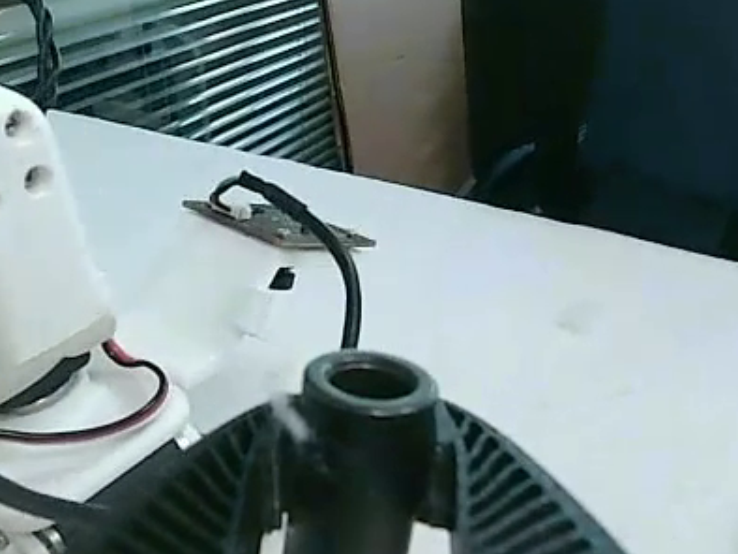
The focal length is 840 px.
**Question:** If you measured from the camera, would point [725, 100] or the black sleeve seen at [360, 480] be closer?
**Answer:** The black sleeve seen at [360, 480]

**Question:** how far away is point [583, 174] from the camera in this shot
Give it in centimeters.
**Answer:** 50.8 centimeters

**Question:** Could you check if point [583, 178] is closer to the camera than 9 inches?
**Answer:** No

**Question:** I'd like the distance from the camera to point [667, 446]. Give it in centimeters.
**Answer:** 31.3 centimeters

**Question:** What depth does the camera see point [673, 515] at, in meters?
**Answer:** 0.284 meters

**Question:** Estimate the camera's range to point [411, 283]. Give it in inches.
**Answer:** 16.5 inches

